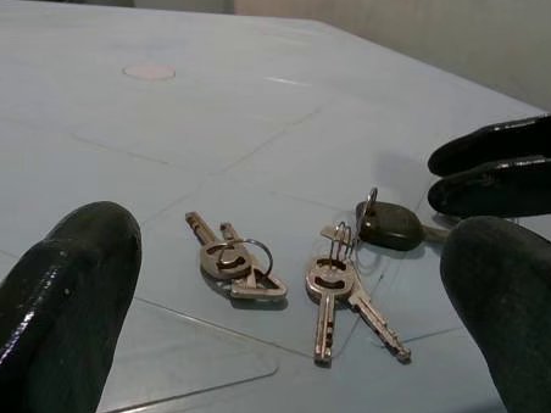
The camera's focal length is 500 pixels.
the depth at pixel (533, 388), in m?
0.077

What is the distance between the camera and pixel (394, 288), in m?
0.221

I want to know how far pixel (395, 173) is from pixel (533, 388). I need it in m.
0.261

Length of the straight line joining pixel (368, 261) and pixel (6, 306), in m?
0.194

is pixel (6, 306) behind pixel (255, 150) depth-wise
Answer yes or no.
no

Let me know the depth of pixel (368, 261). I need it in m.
0.239

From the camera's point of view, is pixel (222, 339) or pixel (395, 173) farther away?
pixel (395, 173)

